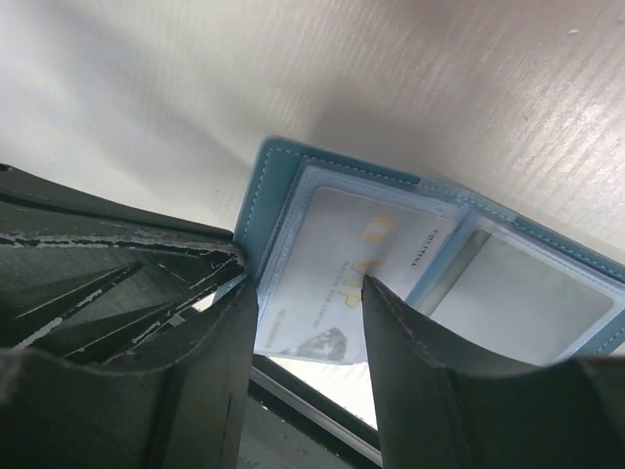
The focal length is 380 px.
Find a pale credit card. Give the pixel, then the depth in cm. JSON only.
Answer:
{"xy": [342, 270], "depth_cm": 14.6}

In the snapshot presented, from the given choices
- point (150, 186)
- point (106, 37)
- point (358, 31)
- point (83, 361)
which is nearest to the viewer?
point (83, 361)

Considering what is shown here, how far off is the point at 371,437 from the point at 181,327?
182 mm

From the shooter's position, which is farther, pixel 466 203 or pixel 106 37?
pixel 106 37

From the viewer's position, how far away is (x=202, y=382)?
0.242 feet

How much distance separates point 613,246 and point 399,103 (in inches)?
3.91

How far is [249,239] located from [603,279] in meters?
0.14

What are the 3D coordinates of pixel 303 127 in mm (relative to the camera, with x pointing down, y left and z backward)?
(-47, 4, -163)

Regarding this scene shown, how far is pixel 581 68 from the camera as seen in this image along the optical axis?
0.407 ft

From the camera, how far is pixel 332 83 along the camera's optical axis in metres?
0.15

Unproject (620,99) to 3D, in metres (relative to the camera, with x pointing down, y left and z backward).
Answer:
(-0.045, -0.103, -0.124)

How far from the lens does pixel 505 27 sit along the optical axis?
0.13m

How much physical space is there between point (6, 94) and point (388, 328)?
0.24 meters

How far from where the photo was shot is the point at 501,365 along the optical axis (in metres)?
0.06

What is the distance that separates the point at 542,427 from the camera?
0.04m

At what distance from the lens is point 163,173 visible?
196 mm

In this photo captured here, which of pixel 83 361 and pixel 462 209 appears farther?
pixel 462 209

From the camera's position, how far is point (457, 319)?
0.17 meters
